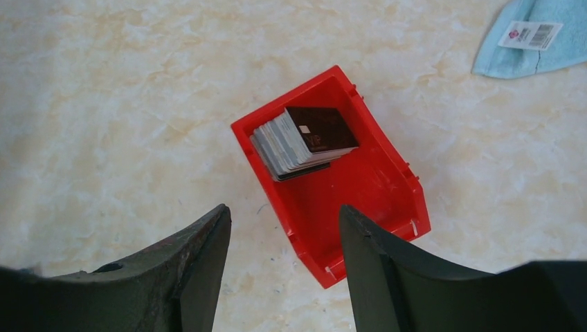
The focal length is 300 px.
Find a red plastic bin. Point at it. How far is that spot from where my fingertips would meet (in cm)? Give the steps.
Where the fingertips would meet: pixel (285, 209), depth: about 14.9 cm
Red plastic bin: pixel (367, 180), depth: about 33.4 cm
Ahead = object depth - fingertip depth = 33.4 - 14.9 = 18.5 cm
Right of the fingertips: about 8.7 cm
Down from the fingertips: about -0.7 cm
Total distance = sqrt(ahead^2 + right^2 + down^2) = sqrt(18.5^2 + 8.7^2 + (-0.7)^2) = 20.5 cm
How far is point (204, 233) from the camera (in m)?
0.104
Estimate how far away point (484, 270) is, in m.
0.303
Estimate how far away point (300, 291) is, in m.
0.325
